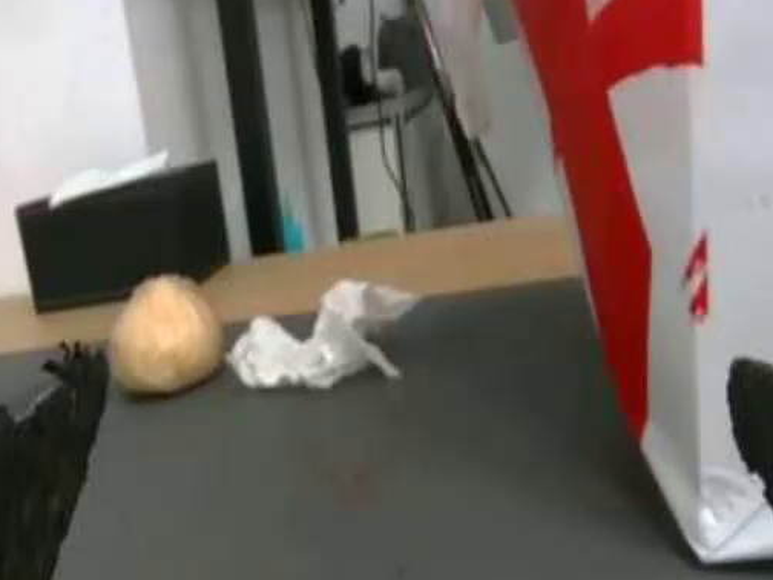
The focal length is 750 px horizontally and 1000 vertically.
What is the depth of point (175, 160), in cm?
102.4
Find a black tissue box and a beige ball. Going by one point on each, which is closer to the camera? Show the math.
Black tissue box: pixel (109, 240), depth: about 85.4 cm
Beige ball: pixel (166, 332), depth: about 52.0 cm
Depths: 52.0 < 85.4
Answer: beige ball
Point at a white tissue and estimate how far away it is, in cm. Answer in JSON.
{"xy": [267, 358], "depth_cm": 51.3}
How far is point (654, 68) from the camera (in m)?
0.256
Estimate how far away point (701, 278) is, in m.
0.253
